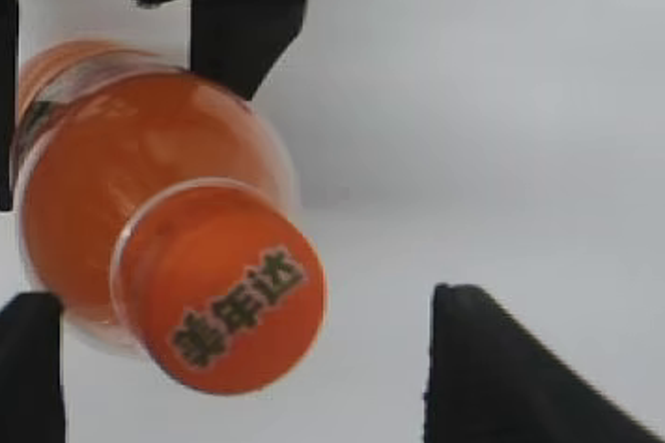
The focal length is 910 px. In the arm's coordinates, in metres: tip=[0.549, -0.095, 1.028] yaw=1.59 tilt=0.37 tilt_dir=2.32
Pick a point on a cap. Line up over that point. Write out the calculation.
Cap: at (225, 300)
Spot straight below the gripper: (217, 319)
Error right in the image ≈ 0.001 m
Error up in the image ≈ 0.003 m
Image right, in the arm's axes = (cos(yaw), sin(yaw)) = (cos(1.59), sin(1.59)) = (-0.019, 1.000)
Image up, in the arm's axes = (-sin(yaw), cos(yaw)) = (-1.000, -0.019)
Move = error right × image right + error up × image up = 0.001 × (-0.019, 1.000) + 0.003 × (-1.000, -0.019) = (-0.003, 0.001) m
New position = tip + move = (0.549, -0.095) + (-0.003, 0.001) = (0.546, -0.094) m
Length of the move = √((-0.003)² + 0.001²) = 0.003 m
Already lined up (within 0.02 m)? 0.003 < 0.02, so yes
